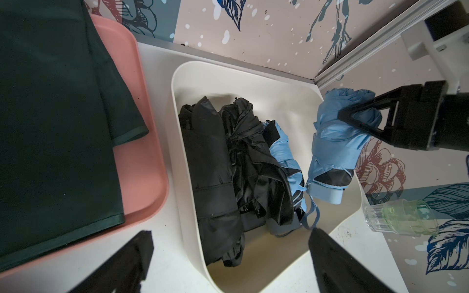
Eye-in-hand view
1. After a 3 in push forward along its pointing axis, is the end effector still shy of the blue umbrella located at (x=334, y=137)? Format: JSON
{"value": true}
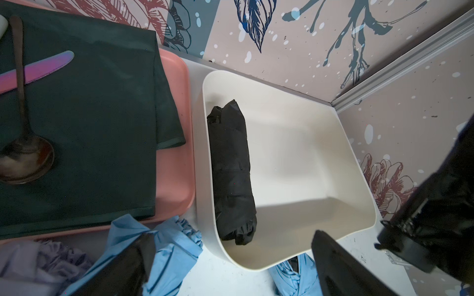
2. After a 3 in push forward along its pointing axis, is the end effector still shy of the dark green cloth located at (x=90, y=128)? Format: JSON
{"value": true}
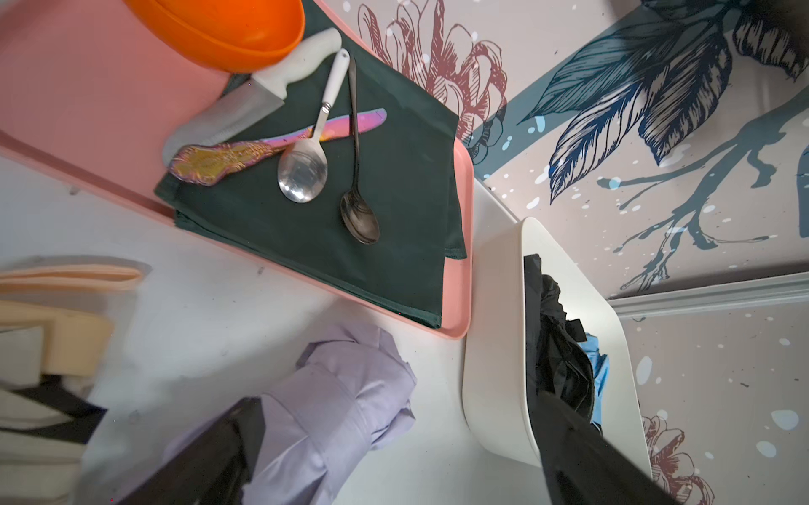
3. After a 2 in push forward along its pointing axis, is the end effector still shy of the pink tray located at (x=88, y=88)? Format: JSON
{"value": true}
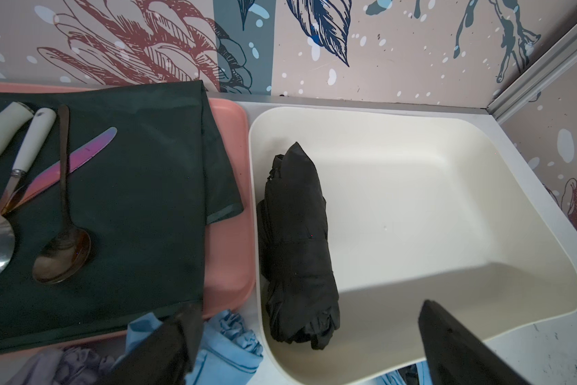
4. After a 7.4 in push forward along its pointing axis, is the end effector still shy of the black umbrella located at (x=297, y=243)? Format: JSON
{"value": false}
